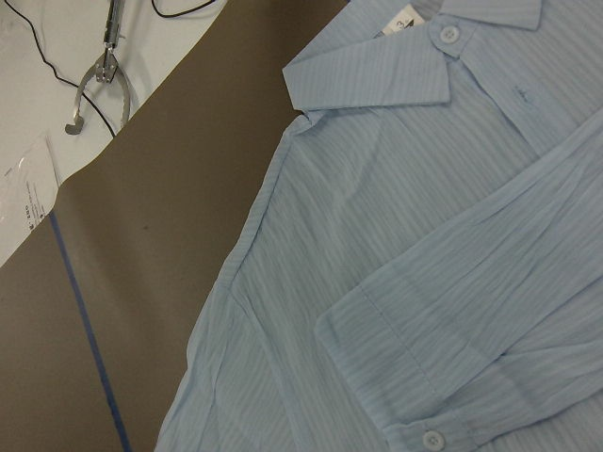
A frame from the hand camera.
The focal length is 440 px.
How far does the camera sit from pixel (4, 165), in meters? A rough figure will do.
0.78 m.
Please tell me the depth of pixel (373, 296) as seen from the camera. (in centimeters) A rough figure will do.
30 cm.
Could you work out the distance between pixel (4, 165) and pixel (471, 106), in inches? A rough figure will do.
32 in.
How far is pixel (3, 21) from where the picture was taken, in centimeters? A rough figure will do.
85 cm.
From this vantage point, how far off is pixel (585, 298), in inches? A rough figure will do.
9 in.
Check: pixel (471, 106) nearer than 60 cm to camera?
Yes.
